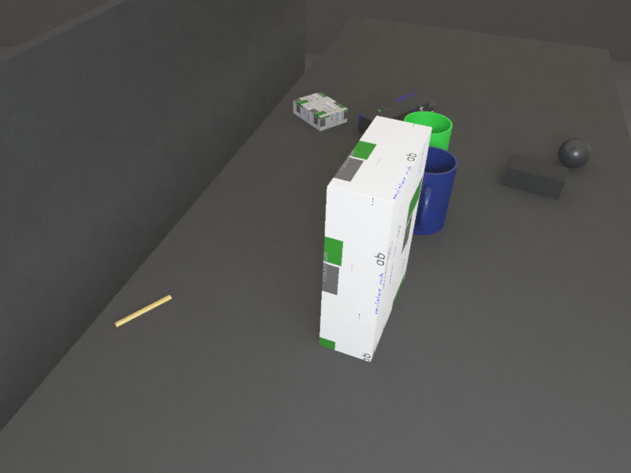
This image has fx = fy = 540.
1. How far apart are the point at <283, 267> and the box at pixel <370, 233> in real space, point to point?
26.0 cm
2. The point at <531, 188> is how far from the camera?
90.9 cm
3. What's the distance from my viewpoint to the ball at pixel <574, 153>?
94.4 cm
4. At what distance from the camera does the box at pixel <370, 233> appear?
52.0 cm
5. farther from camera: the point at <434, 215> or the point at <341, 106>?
the point at <341, 106>
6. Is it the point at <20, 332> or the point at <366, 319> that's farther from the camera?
the point at <20, 332>
